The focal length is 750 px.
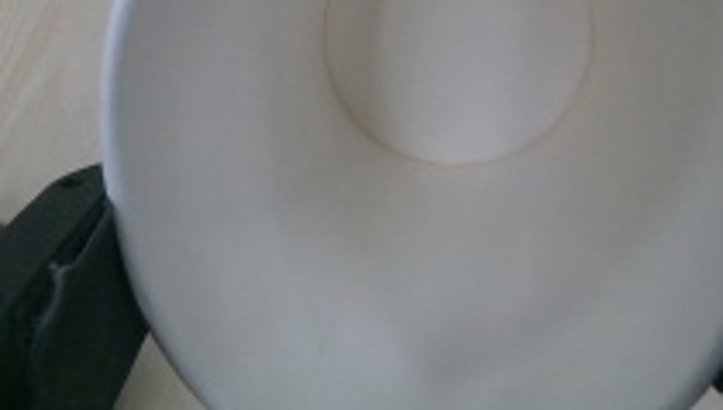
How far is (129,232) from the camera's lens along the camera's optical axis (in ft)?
0.28

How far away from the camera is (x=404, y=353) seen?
0.322ft

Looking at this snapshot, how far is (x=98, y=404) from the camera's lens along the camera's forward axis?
3.24 inches

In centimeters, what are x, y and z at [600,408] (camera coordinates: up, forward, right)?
(-2.3, 8.7, 2.7)

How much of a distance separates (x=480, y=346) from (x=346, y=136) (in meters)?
0.06

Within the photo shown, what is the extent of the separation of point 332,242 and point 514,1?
58mm

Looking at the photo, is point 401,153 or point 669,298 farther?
point 401,153

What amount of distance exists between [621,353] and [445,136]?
70 millimetres

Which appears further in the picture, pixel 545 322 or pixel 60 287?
pixel 545 322

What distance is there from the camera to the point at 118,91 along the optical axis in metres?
0.08

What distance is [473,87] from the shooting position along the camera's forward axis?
146mm

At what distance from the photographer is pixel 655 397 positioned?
0.08 metres

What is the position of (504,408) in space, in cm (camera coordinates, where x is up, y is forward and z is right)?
(-2.4, 9.2, 1.7)

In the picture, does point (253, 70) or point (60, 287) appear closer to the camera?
point (60, 287)

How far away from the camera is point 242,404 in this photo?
3.40 inches

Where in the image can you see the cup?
(449, 118)

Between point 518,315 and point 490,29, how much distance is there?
0.200 ft

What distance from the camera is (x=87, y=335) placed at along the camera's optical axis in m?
0.08
